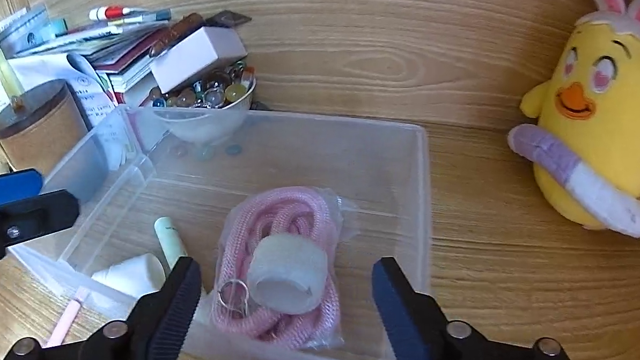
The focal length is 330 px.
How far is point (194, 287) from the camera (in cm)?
10.5
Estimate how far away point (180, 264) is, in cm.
10.5
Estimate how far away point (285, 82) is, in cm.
34.8
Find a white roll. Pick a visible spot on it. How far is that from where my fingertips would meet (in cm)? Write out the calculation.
Where the fingertips would meet: at (286, 274), depth ≈ 12.9 cm
White roll: at (286, 277), depth ≈ 15.2 cm
Forward = object depth - fingertip depth = 15.2 - 12.9 = 2.3 cm
Right of the fingertips ≈ 0.0 cm
Down from the fingertips ≈ 0.8 cm
Total distance = sqrt(forward^2 + right^2 + down^2) = sqrt(2.3^2 + 0.0^2 + 0.8^2) = 2.4 cm
